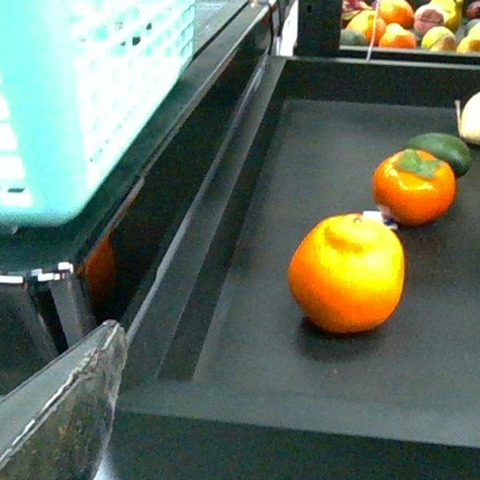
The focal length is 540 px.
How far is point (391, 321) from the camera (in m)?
0.477
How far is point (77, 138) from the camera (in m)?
0.239
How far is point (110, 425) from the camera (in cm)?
9.3
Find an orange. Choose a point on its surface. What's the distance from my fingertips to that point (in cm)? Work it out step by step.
Where the fingertips would meet: pixel (338, 342), depth ≈ 10.2 cm
Orange: pixel (346, 272), depth ≈ 42.8 cm
Forward = object depth − fingertip depth = 42.8 − 10.2 = 32.6 cm
Right of the fingertips ≈ 3.5 cm
Down from the fingertips ≈ 1.3 cm
Total distance = √(forward² + right² + down²) = √(32.6² + 3.5² + 1.3²) = 32.8 cm
